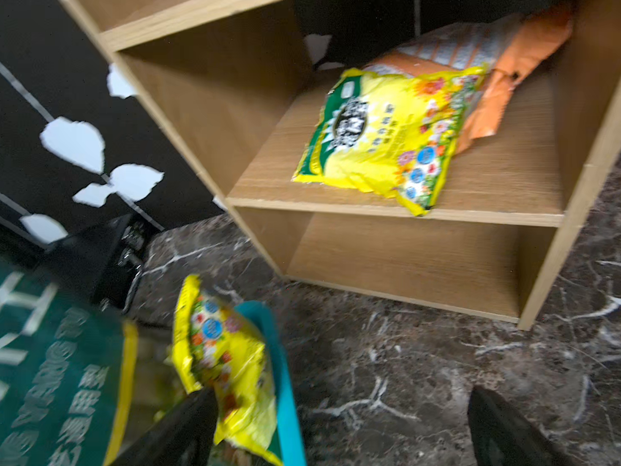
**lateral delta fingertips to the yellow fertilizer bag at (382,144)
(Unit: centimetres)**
Right by 3.5 centimetres

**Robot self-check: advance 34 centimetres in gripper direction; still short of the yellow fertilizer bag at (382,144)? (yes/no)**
No

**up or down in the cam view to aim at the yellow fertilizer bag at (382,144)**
Up

